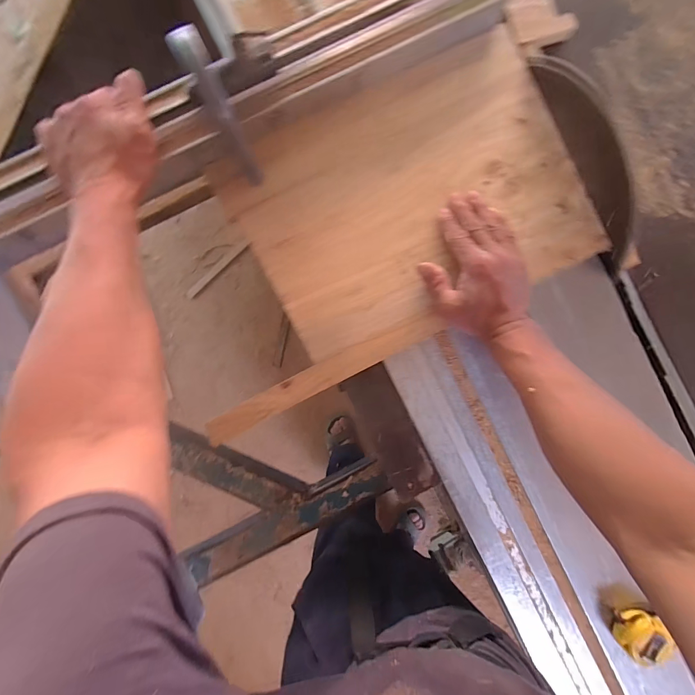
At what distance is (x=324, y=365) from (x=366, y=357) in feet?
0.167

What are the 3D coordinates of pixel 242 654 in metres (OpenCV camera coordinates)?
(-0.386, 1.134, 1.287)

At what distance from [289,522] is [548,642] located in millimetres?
364

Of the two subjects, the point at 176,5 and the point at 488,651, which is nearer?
the point at 488,651

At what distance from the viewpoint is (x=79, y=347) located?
230 millimetres

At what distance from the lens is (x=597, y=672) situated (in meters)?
0.451

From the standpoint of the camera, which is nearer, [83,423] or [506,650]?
[83,423]

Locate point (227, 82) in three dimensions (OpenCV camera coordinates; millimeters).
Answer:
(-116, -255, 337)

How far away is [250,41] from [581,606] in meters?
0.740

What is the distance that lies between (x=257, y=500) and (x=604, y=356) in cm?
49.4

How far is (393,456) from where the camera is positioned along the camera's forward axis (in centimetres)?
43.5

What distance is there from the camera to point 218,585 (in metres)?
1.279

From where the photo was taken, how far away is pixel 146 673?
14.5cm

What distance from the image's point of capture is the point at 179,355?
125.1cm

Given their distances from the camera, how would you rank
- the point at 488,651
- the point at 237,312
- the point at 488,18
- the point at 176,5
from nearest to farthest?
the point at 488,651
the point at 488,18
the point at 176,5
the point at 237,312

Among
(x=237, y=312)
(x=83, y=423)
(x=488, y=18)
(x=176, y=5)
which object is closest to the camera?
(x=83, y=423)

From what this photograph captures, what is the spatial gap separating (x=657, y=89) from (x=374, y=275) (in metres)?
0.434

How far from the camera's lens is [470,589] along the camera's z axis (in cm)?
73.3

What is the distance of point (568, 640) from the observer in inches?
17.63

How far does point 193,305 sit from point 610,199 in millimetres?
1205

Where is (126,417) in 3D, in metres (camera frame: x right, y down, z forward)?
(-0.148, 0.047, 0.234)

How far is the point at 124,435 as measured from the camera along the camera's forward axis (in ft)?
0.745
